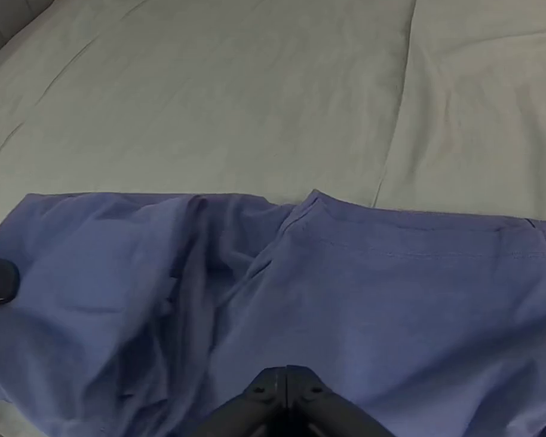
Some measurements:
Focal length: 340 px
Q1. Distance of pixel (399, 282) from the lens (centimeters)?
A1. About 17.3cm.

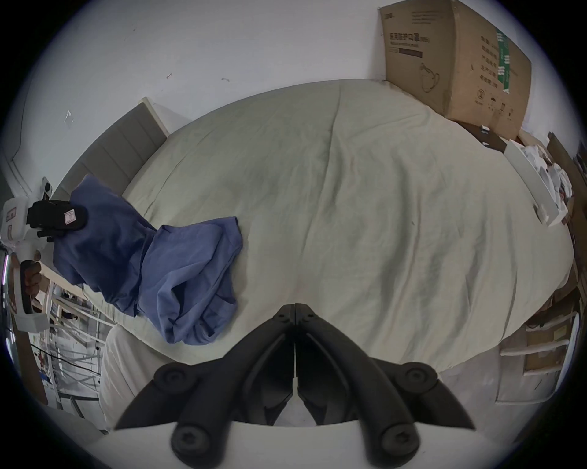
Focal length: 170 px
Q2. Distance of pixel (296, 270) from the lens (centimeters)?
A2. About 20.2cm.

